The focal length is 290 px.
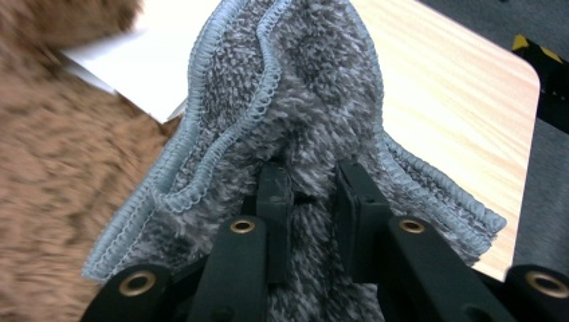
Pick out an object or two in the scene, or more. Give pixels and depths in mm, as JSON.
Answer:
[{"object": "grey cloth", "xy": [302, 121], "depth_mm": 94}]

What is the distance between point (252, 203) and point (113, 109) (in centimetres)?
18.1

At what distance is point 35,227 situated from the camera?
0.609 feet

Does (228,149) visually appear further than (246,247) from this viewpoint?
Yes

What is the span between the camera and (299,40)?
104mm

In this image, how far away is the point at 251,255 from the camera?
60 millimetres

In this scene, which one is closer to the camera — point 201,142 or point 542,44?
point 201,142

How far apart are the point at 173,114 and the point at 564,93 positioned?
166.7 centimetres

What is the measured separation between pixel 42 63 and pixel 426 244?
10.78 inches

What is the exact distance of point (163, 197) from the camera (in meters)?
0.10

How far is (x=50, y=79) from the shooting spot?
212 mm

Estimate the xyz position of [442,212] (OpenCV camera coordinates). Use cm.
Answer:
(6.8, 2.2, 12.5)

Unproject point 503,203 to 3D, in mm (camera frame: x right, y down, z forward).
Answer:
(195, 38, 257)

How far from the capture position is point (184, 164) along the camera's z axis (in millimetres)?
110

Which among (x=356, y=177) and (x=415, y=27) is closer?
(x=356, y=177)

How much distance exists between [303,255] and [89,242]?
0.17 m

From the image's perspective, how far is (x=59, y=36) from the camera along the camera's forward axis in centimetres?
22.1

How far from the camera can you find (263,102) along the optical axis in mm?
92
